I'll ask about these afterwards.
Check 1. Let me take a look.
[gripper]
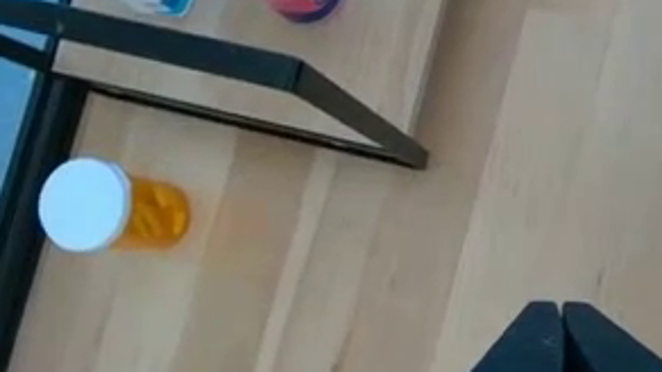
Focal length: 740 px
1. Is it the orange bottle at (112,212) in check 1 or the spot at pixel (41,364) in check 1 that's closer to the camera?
The orange bottle at (112,212) in check 1
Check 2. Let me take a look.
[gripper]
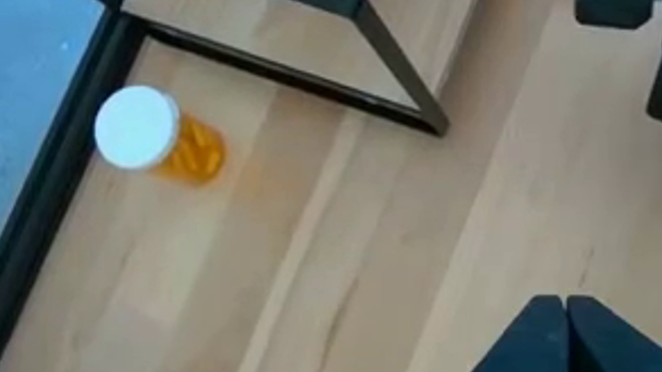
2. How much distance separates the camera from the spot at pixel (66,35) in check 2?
~1511 millimeters
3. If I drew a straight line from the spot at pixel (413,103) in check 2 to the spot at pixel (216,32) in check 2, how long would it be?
~125 millimeters
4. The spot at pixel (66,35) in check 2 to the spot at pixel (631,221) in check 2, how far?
~1328 millimeters
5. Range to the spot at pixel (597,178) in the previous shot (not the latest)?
~366 millimeters
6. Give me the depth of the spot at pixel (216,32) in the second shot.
~446 millimeters
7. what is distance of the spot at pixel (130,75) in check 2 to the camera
~508 millimeters
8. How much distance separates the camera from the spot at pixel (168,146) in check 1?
~450 millimeters
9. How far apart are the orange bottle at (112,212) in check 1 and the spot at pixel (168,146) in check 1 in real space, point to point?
~76 millimeters
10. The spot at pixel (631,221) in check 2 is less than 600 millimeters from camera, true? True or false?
True
